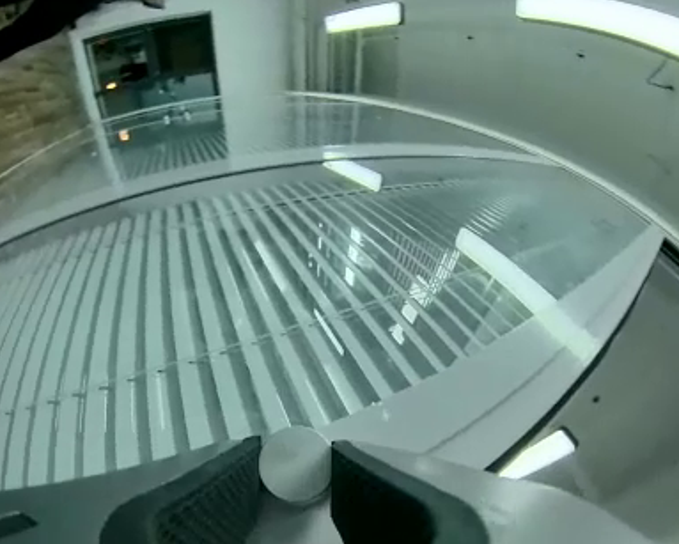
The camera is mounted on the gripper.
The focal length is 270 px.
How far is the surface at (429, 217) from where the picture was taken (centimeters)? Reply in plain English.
Maybe 35.3 centimetres.

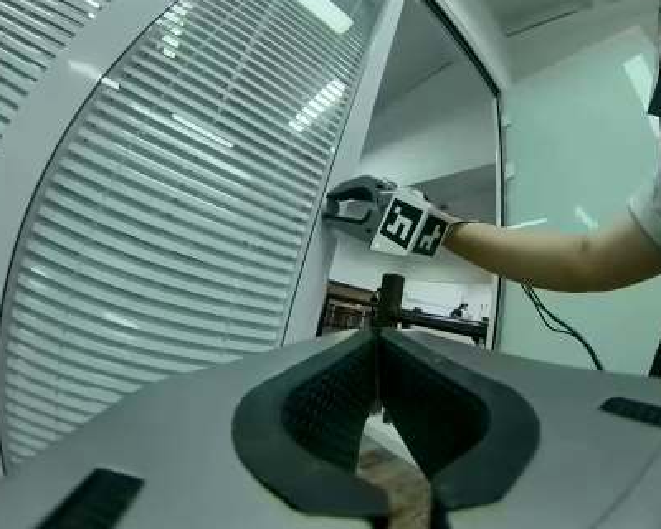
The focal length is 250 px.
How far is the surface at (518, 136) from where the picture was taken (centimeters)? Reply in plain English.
Maybe 93.0 centimetres.

